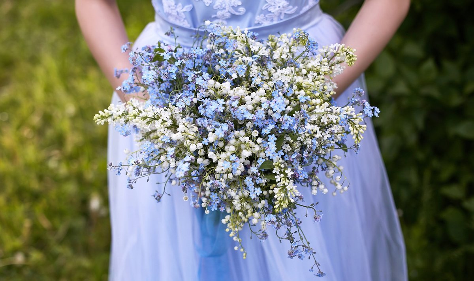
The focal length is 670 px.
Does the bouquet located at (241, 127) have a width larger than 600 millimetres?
No
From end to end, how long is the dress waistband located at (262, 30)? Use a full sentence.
End to end, the dress waistband located at (262, 30) spans about 256 millimetres.
